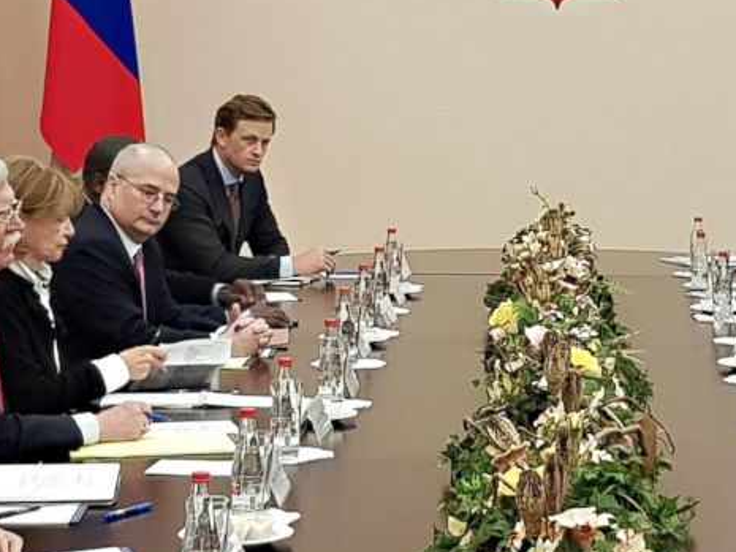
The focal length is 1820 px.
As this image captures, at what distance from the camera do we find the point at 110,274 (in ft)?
17.9

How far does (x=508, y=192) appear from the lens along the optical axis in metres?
9.40

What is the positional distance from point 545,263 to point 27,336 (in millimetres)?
1534

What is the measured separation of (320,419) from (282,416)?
0.25 metres

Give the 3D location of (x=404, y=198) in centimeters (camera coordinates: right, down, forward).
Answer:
(19, -40, 943)

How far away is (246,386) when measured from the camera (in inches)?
189

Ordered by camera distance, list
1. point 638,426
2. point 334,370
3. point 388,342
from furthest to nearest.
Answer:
point 388,342 > point 334,370 > point 638,426

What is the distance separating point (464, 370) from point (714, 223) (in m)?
4.66

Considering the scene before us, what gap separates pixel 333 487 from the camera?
3577 mm

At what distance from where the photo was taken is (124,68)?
8934mm

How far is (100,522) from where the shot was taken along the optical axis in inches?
130

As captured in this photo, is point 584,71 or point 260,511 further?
point 584,71

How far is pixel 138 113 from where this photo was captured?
901 centimetres

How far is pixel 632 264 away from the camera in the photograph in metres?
7.86

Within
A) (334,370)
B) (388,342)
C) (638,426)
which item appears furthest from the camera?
(388,342)

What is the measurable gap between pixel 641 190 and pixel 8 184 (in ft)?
18.5

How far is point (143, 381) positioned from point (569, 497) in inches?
98.1

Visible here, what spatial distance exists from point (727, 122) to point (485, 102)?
1.25 m

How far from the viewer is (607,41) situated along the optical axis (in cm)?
928

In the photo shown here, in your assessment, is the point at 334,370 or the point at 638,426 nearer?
the point at 638,426

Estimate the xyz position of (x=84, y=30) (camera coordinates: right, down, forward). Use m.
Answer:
(-1.35, -1.17, 8.84)

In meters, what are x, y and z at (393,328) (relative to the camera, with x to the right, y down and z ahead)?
(0.08, 0.17, 5.82)

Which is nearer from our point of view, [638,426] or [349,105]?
[638,426]
